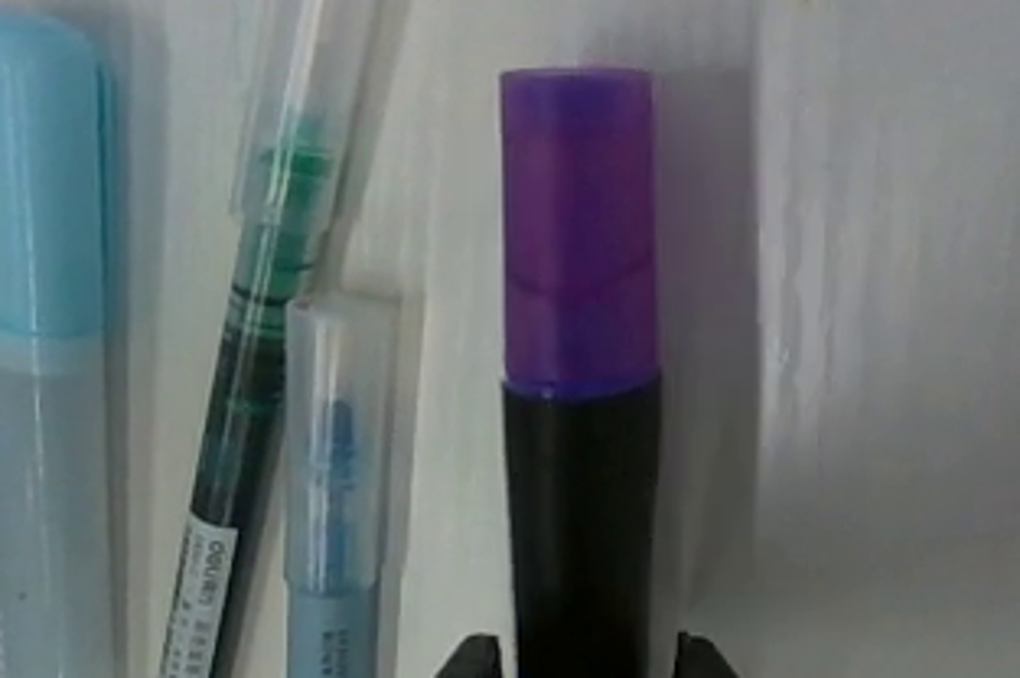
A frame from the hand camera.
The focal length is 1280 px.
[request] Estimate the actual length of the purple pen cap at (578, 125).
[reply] 33 mm
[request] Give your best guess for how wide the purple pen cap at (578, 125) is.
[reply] 16 mm
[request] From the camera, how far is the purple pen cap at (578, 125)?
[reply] 129 mm
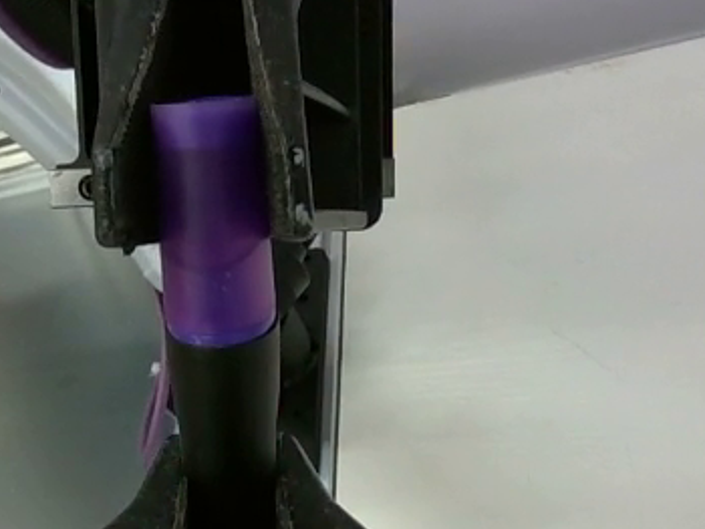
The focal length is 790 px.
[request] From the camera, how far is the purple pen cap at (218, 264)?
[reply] 99 mm
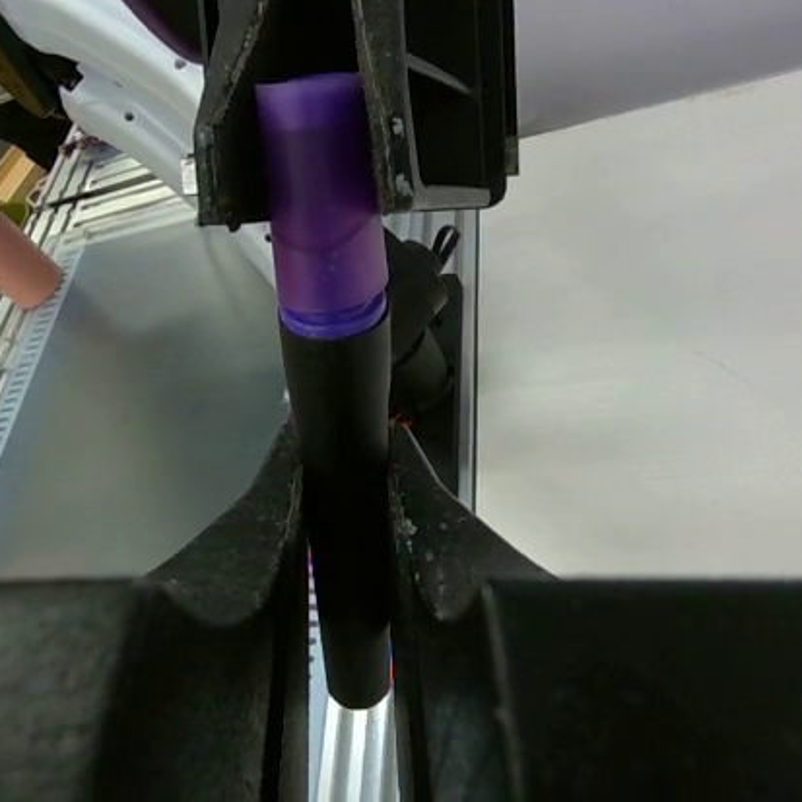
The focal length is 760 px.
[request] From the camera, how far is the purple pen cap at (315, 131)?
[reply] 91 mm
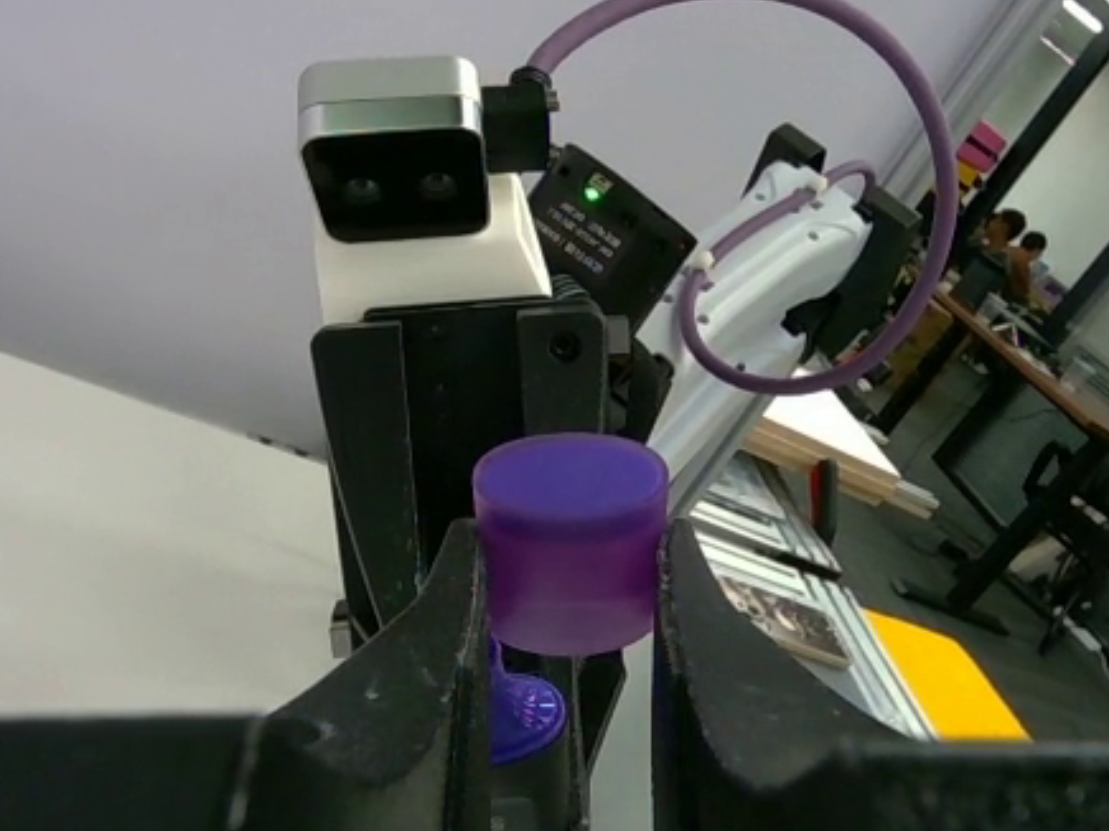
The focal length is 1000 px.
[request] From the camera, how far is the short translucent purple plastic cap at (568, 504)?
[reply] 126 mm
